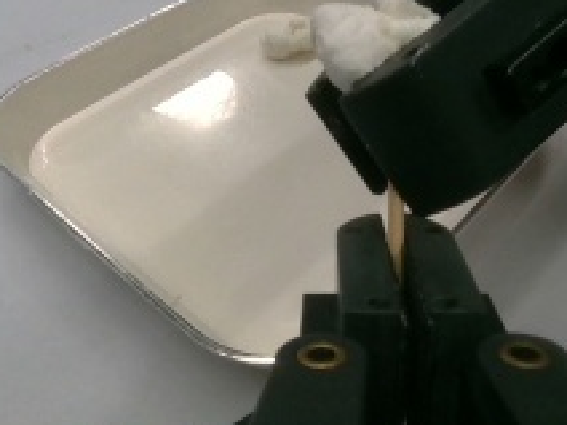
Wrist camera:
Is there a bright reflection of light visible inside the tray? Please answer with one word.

Yes

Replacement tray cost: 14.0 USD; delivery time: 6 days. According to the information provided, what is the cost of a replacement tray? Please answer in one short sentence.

The replacement tray costs 14.0 USD.

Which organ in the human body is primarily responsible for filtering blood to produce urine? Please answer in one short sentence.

The kidney is the organ that filters blood to produce urine.

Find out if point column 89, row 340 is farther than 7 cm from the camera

yes

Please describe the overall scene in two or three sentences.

A shallow metal tray with a pale, glossy interior rests on a light grey surface. In the foreground, black gripper jaws hold a thin wooden stick, and another black mechanical part lies just beyond them. Soft, white, fluffy material is visible near the top of the view.

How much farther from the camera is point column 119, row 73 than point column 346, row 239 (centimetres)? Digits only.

13.2

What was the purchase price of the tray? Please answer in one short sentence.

The price of the tray cannot be determined from the photo.

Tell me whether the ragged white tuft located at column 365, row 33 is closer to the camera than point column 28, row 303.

yes

